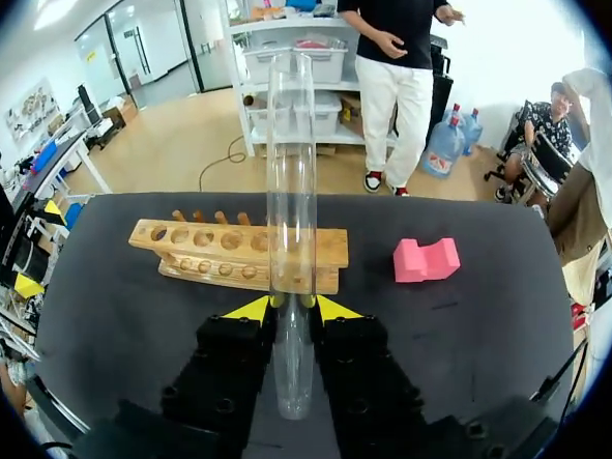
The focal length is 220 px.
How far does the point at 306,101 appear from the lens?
3.47 inches

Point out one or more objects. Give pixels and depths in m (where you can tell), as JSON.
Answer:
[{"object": "wooden rack", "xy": [241, 251], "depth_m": 0.187}, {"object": "clear glass test tube", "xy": [293, 184]}]

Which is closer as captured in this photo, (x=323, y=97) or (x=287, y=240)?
(x=287, y=240)

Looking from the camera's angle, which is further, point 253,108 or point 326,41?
point 253,108

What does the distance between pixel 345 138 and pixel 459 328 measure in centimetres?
142.9

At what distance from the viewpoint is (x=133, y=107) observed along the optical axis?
234.7cm

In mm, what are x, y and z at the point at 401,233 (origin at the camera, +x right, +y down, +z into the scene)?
(136, 7, 293)

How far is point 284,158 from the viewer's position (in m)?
0.090

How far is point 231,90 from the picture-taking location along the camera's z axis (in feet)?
8.109

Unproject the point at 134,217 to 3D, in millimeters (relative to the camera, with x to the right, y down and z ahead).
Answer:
(-318, -19, 315)

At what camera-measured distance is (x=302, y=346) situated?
9.4 cm

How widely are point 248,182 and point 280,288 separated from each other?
4.745 feet

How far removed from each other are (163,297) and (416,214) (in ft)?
1.275

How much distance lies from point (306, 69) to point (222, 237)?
159 millimetres

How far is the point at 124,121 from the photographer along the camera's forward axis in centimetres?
226.0

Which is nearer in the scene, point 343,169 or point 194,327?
point 194,327

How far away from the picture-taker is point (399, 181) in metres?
1.220

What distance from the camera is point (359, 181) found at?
140.1 cm
